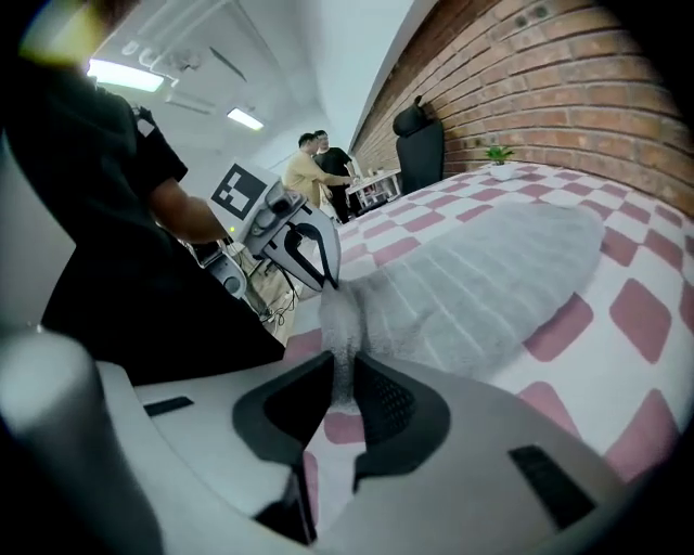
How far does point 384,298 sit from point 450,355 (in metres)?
0.093

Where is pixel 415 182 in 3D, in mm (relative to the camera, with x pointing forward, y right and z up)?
(910, 433, 584)

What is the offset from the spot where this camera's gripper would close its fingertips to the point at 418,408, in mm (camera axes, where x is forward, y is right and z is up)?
(-61, 32, 6)

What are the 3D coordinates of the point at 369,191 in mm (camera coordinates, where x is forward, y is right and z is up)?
(1610, 231, 884)

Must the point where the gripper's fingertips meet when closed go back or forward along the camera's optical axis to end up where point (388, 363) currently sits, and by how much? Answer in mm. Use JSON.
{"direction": "back", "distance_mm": 22}

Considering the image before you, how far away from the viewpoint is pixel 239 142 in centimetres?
282.9

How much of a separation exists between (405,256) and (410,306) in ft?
0.361

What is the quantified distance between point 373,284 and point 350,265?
9.9 centimetres

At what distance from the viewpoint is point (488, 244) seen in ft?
0.576

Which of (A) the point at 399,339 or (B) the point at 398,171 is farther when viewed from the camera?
(B) the point at 398,171

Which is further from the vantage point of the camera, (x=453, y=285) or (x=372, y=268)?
(x=372, y=268)

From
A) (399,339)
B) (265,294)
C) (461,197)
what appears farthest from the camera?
(265,294)

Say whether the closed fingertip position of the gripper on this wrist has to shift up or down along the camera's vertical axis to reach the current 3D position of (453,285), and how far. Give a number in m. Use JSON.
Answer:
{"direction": "up", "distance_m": 0.041}

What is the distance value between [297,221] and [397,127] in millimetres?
1138

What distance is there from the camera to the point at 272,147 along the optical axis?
3281mm

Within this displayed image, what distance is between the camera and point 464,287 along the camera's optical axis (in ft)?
0.497

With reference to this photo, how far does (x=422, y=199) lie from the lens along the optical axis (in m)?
0.422

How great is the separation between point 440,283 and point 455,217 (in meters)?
0.186

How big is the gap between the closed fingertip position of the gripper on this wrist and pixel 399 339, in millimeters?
66

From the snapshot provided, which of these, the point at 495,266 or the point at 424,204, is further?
the point at 424,204

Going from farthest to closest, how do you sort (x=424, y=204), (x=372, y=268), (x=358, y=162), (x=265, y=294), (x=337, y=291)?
(x=358, y=162) → (x=265, y=294) → (x=424, y=204) → (x=372, y=268) → (x=337, y=291)

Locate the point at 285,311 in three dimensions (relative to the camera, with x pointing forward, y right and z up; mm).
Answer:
(1841, -731, -439)

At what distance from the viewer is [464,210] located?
27.2cm

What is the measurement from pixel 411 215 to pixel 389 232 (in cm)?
8.5

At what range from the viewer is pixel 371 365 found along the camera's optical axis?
0.275 feet

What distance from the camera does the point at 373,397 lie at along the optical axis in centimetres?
7.9

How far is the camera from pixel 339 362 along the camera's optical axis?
0.103 meters
